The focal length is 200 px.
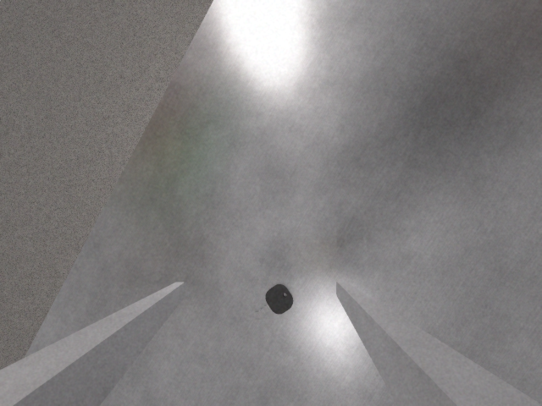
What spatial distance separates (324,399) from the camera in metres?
0.185

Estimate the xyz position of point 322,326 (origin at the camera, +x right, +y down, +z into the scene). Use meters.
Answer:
(0.049, 0.118, 0.192)

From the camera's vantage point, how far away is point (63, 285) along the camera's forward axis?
30.6 centimetres

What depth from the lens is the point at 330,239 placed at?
19.8 centimetres

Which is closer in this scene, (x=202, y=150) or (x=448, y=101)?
(x=448, y=101)

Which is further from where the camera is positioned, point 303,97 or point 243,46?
point 243,46

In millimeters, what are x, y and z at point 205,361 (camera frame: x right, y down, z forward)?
(-73, 176, 224)

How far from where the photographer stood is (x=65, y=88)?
1.795 meters

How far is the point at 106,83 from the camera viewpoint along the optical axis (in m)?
1.632

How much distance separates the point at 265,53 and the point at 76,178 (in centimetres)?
206.6

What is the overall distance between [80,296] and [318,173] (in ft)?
1.232

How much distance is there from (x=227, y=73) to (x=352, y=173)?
201mm

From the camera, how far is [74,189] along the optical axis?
1612 millimetres

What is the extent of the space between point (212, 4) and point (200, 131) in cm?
18.0

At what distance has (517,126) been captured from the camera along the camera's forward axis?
16.4 centimetres

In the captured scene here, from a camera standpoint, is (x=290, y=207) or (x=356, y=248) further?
(x=290, y=207)

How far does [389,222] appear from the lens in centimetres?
18.4
